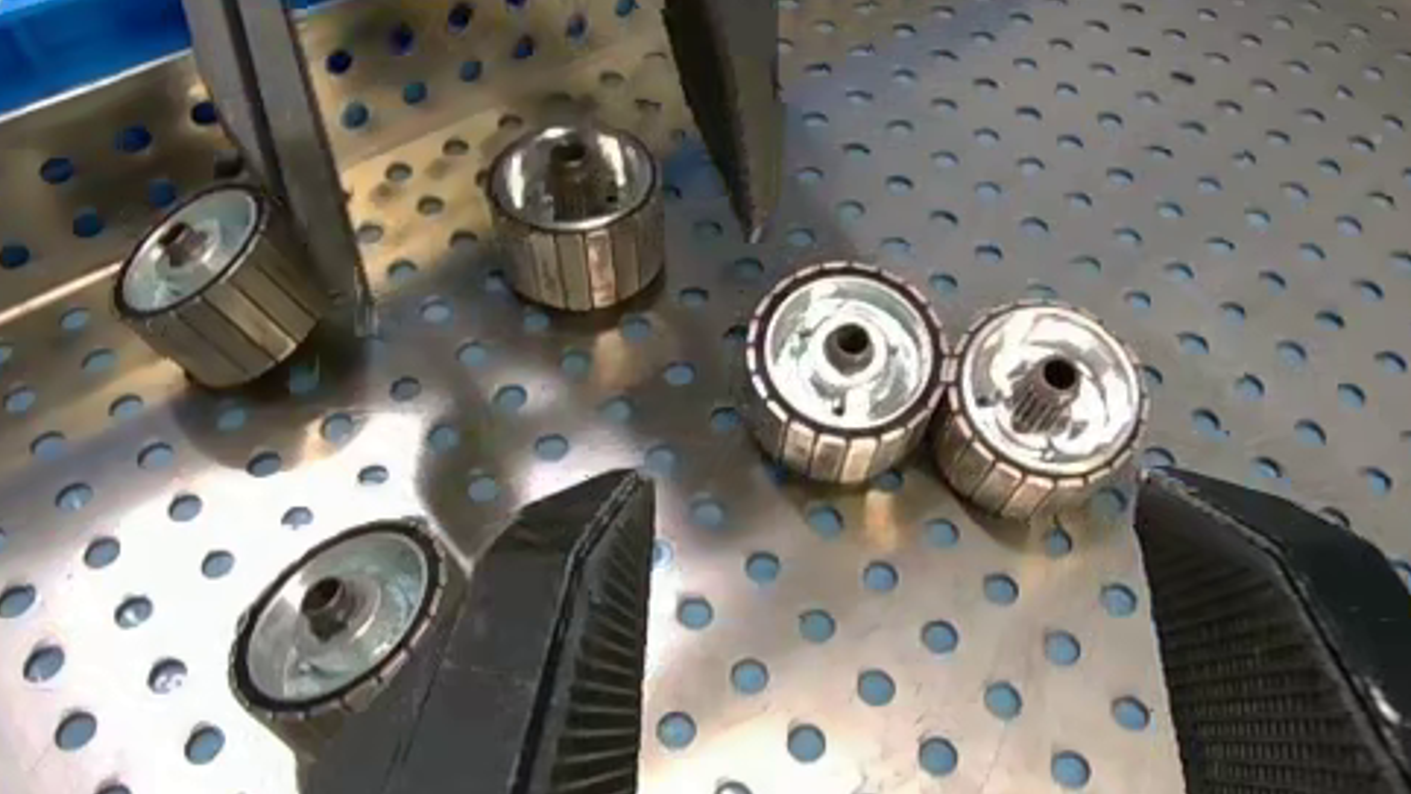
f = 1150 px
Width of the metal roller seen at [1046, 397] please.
3.6 cm.
